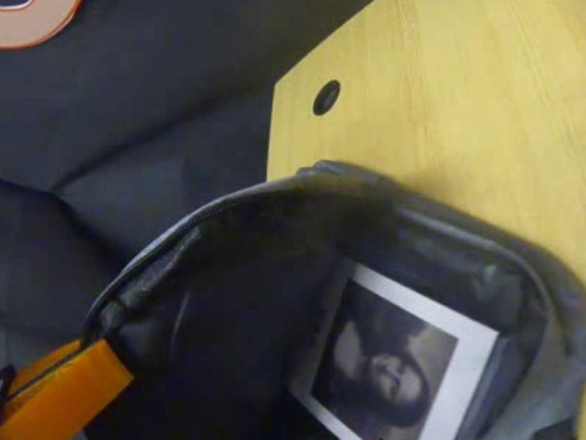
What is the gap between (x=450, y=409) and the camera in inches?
11.53

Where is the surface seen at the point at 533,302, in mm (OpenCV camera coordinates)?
(145, 58, 256)

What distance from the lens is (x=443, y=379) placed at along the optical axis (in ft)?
0.994

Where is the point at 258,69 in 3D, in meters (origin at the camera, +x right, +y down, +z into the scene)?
(-0.075, -0.272, 0.744)

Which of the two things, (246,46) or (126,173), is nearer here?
(246,46)

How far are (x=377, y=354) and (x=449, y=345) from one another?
3.00 inches

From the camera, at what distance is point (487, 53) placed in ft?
1.291

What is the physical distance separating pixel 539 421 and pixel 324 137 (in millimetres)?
457

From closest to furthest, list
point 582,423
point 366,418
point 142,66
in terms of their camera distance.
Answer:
point 582,423
point 366,418
point 142,66

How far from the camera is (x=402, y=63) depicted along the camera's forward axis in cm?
50.3

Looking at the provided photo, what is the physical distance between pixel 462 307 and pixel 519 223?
0.274 feet

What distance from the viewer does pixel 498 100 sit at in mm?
364

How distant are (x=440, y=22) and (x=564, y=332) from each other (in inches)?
15.84

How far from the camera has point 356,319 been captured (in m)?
0.392

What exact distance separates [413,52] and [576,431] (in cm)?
45.7

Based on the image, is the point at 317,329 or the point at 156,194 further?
the point at 156,194

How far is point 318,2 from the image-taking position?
1.981 feet

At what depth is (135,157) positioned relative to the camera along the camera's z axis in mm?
917

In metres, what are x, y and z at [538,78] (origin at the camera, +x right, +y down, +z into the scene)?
(0.189, -0.138, 0.334)

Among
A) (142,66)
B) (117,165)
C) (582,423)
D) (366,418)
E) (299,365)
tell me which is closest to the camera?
(582,423)

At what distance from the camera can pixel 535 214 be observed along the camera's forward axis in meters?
0.304

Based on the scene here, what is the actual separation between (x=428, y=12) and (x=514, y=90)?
0.212 metres

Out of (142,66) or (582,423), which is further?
(142,66)
